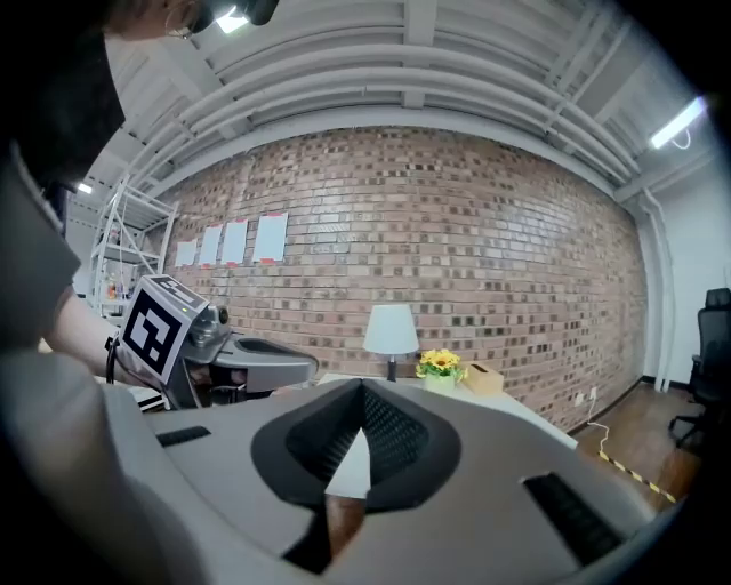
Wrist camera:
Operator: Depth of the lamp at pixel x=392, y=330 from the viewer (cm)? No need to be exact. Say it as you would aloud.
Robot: fifty-seven centimetres
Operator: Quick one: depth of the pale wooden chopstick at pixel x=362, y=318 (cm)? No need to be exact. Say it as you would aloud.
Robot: not found
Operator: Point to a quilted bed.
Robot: can't see any quilted bed
